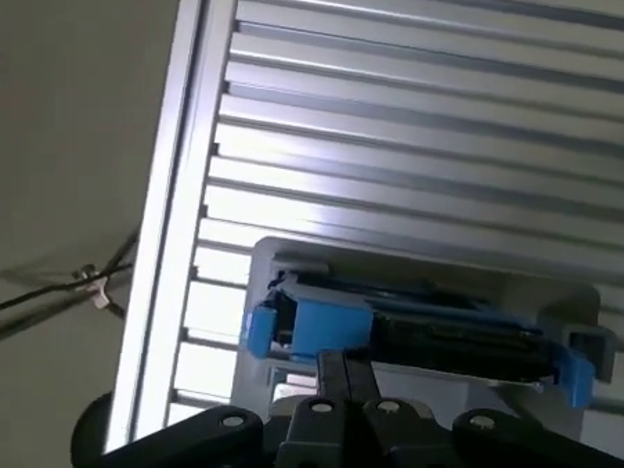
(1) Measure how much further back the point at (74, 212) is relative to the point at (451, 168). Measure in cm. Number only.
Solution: 81.5
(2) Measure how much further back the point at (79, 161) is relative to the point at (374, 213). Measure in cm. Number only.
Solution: 81.4
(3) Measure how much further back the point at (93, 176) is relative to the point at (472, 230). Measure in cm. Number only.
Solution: 81.4
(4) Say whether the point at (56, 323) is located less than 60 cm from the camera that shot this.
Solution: nope
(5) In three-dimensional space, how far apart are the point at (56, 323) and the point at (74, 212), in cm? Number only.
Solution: 24.0
